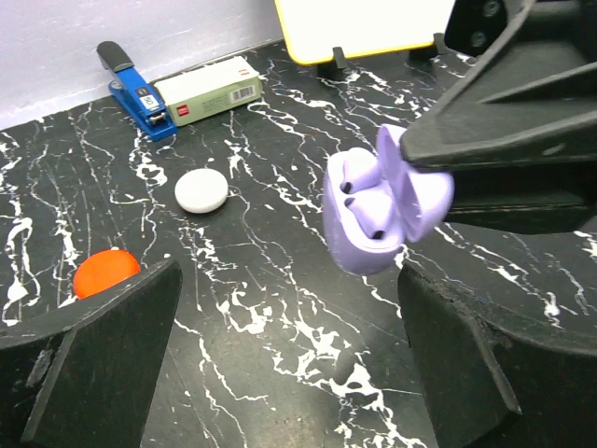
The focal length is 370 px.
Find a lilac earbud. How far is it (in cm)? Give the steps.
Location: (361, 167)
Opposite edges: (343, 170), (380, 170)
Size in the image = 380 - 343 = 37 px
True size ≈ 1.3 cm
Depth = focal length · true size / size in the image = 370 · 1.3 / 37 = 13.0 cm
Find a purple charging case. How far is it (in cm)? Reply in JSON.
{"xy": [409, 201], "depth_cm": 11.3}
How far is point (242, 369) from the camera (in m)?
0.253
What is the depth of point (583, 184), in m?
0.136
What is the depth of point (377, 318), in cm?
27.5
